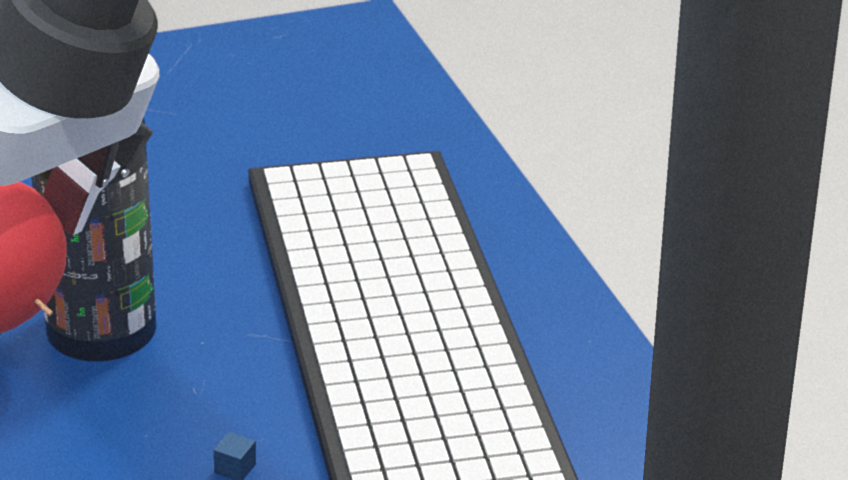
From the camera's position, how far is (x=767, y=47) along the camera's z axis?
1.759ft

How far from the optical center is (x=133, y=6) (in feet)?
2.857

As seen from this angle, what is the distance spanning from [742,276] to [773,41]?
0.076 meters

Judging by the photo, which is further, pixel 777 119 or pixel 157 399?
pixel 157 399

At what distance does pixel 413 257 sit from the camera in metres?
1.233

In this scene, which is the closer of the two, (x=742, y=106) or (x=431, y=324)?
(x=742, y=106)

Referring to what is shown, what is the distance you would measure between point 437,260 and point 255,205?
0.139 metres

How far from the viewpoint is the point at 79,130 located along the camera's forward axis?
901 millimetres

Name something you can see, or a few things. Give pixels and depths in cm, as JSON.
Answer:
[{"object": "cube", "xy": [234, 456], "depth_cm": 107.2}]

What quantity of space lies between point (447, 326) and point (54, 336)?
230 millimetres

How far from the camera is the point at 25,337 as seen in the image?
1.178 meters

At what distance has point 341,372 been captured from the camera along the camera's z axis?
44.63 inches

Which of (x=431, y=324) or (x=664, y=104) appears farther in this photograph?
(x=664, y=104)

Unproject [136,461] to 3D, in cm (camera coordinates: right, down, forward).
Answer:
(-15.7, 12.1, 109.1)

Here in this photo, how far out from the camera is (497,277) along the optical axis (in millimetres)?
1243

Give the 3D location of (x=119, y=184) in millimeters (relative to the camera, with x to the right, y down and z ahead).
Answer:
(-168, -31, 1099)

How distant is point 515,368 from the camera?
1.142m

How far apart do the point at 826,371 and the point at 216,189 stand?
1.347m
